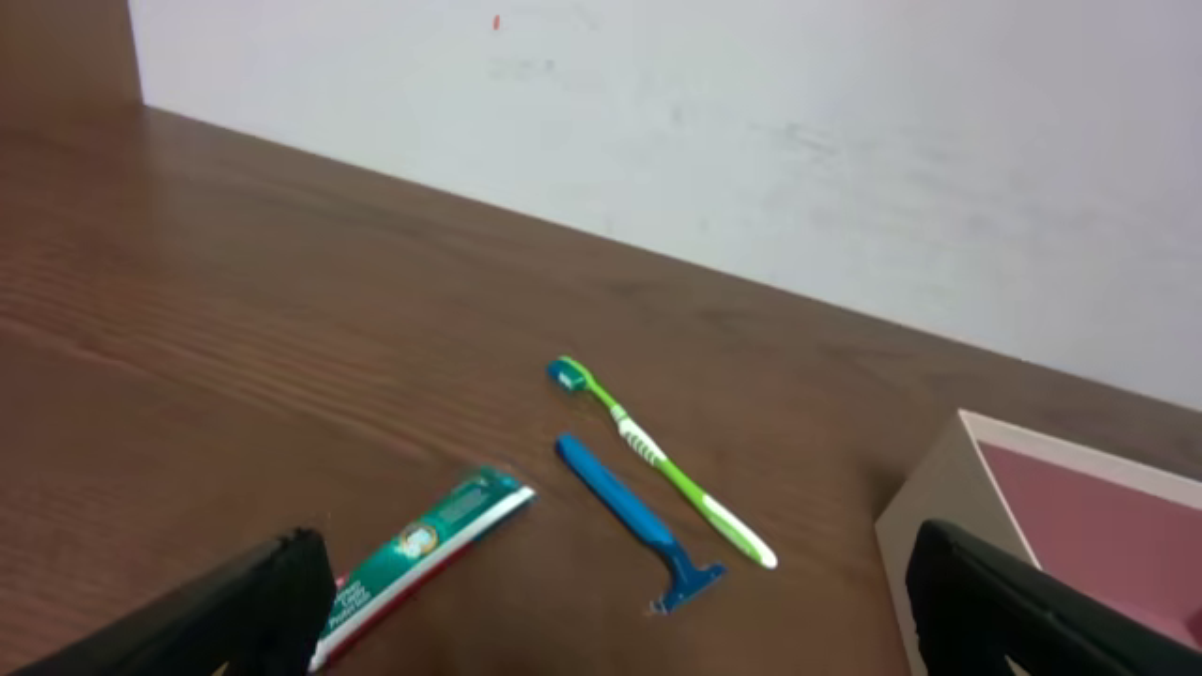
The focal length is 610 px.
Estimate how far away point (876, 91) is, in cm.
51.3
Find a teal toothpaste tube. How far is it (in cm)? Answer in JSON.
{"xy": [491, 496], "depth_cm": 29.7}
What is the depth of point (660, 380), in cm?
43.6
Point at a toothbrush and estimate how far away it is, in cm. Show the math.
Pixel: (570, 374)
Edges: (556, 361), (770, 568)
Apparent size = sqrt((770 - 556)**2 + (568 - 361)**2) = 298 px
Real size ~ 18.1 cm
Depth = focal length * real size / apparent size = 610 * 18.1 / 298 = 37.1 cm
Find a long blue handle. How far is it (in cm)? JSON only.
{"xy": [590, 470], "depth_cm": 32.9}
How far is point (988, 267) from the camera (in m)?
0.576
